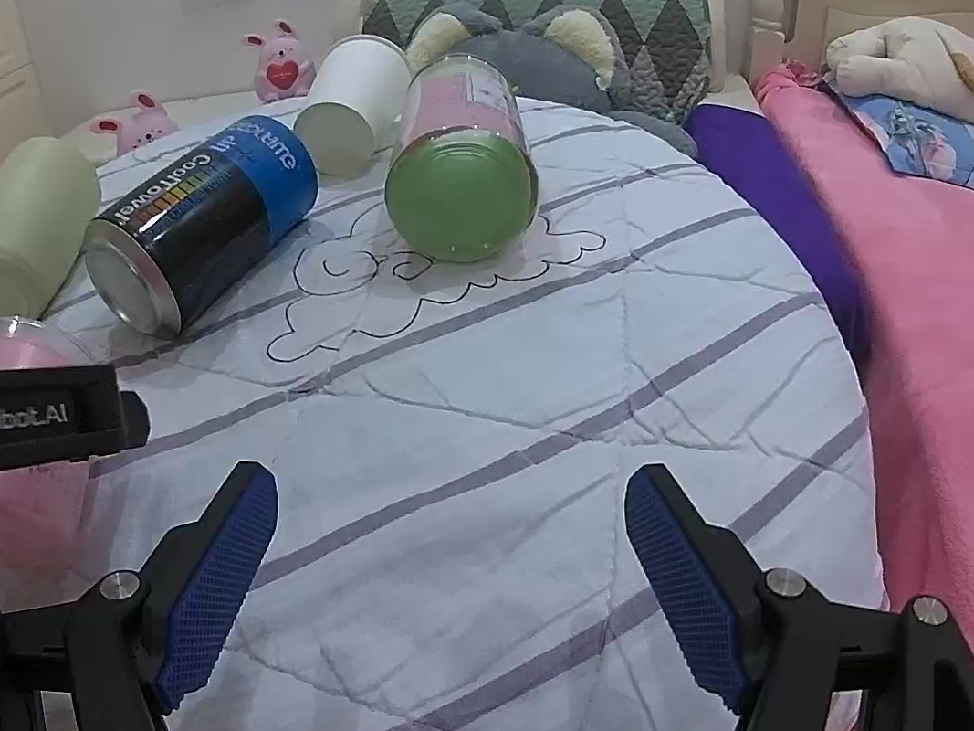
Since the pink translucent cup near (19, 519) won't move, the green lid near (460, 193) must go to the left in the image to meet it.
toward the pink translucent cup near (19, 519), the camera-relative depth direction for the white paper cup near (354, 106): closer
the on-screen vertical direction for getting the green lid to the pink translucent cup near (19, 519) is down
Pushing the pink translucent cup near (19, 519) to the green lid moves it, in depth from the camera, farther
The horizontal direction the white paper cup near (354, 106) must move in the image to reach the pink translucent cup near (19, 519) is left.
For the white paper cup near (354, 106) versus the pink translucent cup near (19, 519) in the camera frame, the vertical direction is up.
